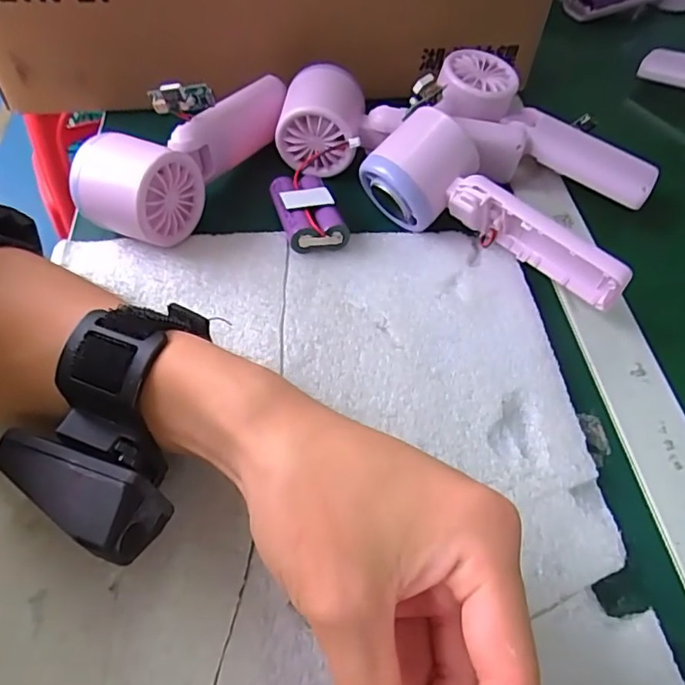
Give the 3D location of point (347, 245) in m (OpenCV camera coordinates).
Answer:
(0.003, -0.060, 0.332)

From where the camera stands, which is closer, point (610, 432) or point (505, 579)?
point (505, 579)

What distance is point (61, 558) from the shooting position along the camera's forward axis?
0.223 metres

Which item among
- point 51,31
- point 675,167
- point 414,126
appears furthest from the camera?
point 675,167

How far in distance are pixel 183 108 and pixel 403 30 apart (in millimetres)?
183

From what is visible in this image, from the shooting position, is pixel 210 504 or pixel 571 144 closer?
pixel 210 504

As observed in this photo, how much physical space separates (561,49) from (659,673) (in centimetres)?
61.3

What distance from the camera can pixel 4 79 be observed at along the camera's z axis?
1.289ft

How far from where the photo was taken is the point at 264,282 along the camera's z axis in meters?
0.311

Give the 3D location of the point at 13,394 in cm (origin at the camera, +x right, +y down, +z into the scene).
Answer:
(-13.7, 2.2, 22.5)

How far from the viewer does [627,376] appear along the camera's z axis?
301mm

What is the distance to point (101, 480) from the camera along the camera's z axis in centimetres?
19.5

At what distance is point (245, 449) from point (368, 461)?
4.0 cm

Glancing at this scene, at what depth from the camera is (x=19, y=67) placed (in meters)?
0.385

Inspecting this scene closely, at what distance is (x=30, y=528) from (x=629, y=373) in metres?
0.308

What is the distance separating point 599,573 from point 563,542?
0.057 feet

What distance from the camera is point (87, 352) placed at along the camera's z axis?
19.9 cm

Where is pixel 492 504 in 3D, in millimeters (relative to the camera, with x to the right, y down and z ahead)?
(44, 47, 158)

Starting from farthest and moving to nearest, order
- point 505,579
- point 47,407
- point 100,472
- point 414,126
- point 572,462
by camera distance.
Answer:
point 414,126 > point 572,462 > point 47,407 > point 100,472 > point 505,579

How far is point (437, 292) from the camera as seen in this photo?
31.0 centimetres

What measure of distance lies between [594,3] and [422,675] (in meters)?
0.655

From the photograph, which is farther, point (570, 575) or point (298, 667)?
point (570, 575)

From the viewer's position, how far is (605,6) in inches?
22.27
